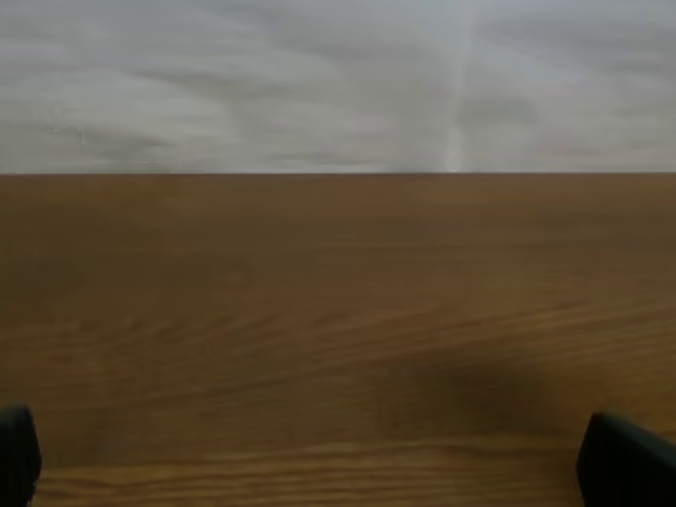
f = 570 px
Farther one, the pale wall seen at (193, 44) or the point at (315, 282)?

the pale wall seen at (193, 44)

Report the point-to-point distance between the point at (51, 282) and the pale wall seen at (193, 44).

11.1 in

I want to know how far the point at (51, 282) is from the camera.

17.0 in

